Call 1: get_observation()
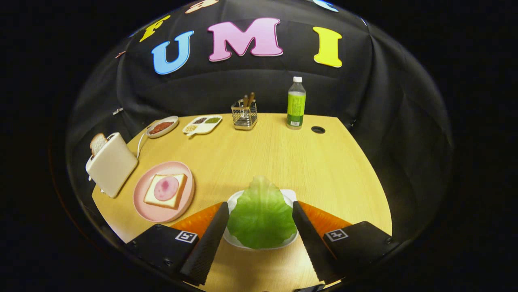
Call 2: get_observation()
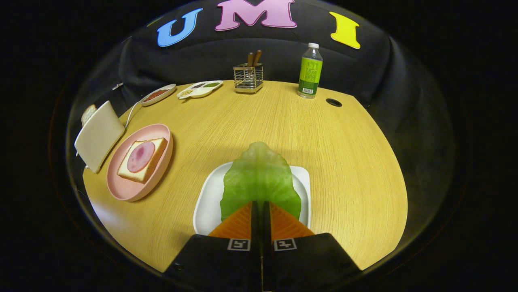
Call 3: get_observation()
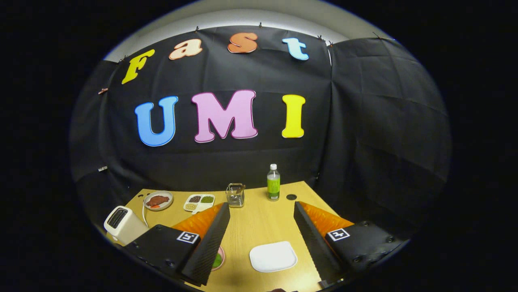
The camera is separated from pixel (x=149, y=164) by 650 mm.
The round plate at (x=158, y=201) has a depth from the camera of 540 mm.
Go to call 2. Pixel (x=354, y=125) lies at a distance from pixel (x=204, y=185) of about 357 mm.
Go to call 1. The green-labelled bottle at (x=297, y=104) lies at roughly 412 mm from the camera.
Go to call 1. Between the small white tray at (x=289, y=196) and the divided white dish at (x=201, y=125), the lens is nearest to the small white tray.
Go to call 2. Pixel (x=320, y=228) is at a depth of 124 mm.
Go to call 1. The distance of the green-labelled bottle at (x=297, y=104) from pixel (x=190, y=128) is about 460 mm.
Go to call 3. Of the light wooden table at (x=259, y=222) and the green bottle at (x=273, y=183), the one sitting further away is the green bottle.
